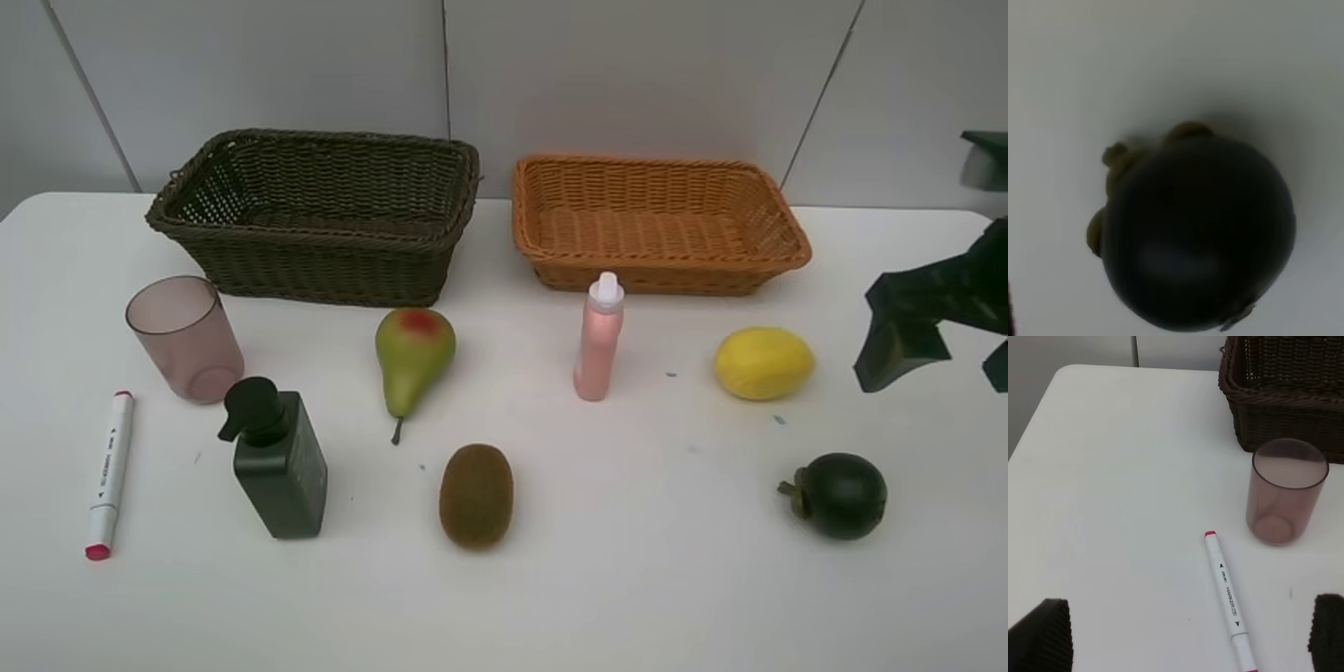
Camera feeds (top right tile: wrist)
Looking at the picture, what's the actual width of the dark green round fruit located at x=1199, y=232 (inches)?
2in
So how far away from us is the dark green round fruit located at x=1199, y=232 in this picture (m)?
0.21m
